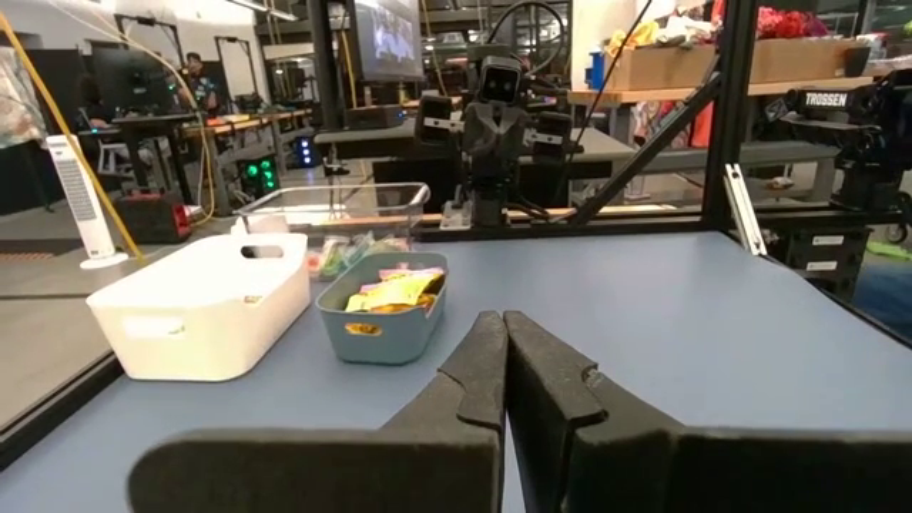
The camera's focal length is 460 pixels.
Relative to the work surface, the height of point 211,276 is forty millimetres.
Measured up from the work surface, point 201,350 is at thirty-three millimetres.
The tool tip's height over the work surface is one hundred eighty-five millimetres.
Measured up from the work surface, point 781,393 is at zero millimetres.
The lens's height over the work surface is two hundred forty-three millimetres.
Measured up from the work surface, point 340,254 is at twenty-one millimetres.
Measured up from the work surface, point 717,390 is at zero millimetres.
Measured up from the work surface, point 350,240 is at forty-three millimetres.
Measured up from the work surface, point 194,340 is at forty-five millimetres.
